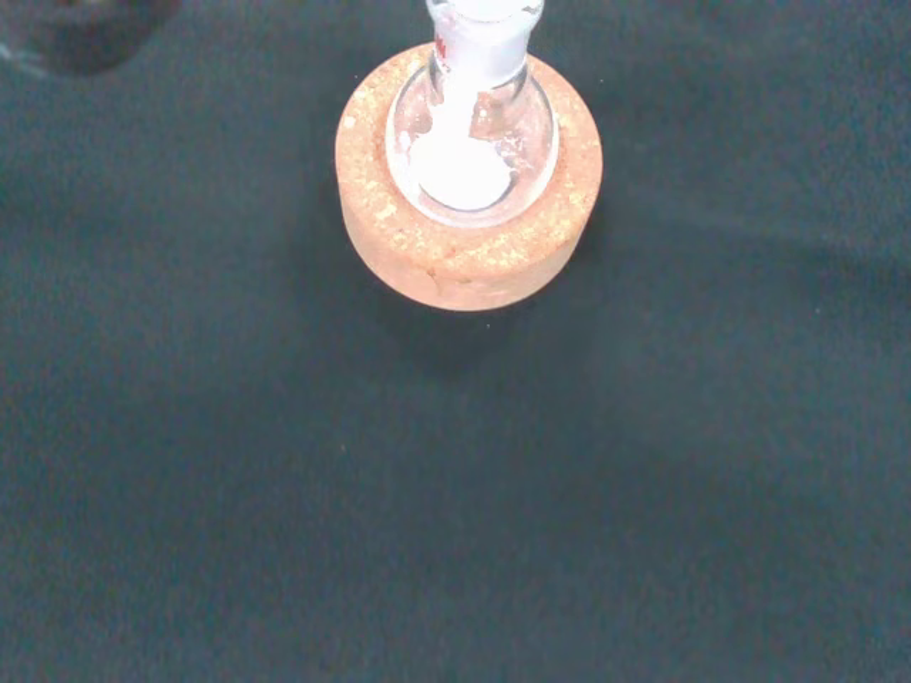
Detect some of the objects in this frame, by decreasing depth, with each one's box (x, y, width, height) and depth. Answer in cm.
- dark glass object: [0, 0, 181, 75]; 29.0 cm
- cork ring stand: [336, 44, 266, 268]; 24.4 cm
- clear glass flask: [386, 0, 173, 228]; 23.3 cm

